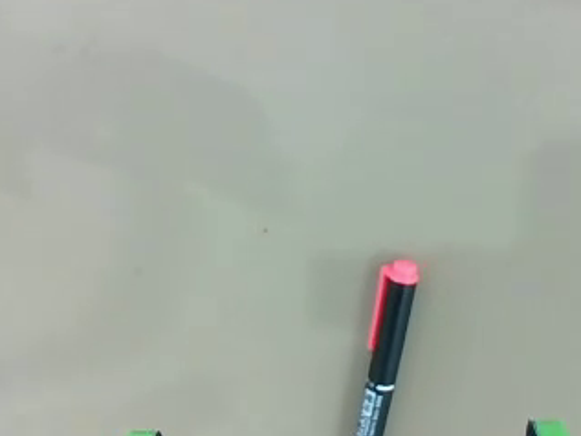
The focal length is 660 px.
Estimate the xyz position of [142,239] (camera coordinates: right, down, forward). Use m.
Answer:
(-0.058, 0.008, 0.258)

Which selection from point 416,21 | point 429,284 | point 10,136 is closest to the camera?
point 416,21

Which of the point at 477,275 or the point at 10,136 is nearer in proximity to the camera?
the point at 477,275

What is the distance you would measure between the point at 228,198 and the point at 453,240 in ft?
0.27

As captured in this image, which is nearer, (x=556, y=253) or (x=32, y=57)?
(x=556, y=253)

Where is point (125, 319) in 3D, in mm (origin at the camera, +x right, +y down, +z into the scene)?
(-69, 42, 270)

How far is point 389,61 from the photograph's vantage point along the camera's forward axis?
218mm

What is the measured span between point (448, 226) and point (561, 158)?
1.83 inches

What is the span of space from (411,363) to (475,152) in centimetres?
8.4

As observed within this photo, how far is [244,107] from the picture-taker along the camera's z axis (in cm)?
23.5

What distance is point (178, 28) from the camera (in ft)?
0.76

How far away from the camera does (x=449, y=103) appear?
217 mm

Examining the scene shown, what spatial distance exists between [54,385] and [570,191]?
236mm

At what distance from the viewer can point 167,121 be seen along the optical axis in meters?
0.24

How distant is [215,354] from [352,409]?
0.06 meters

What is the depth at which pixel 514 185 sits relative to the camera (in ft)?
0.72

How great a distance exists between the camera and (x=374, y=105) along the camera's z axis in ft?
0.73

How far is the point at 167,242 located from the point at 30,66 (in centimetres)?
9.1

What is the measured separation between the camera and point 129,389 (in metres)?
0.28

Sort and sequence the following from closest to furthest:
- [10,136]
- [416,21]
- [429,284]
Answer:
1. [416,21]
2. [429,284]
3. [10,136]

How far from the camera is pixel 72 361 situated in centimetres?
28.3

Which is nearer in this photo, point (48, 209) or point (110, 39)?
point (110, 39)

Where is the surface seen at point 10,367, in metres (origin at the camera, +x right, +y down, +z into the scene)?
(-0.135, 0.069, 0.294)
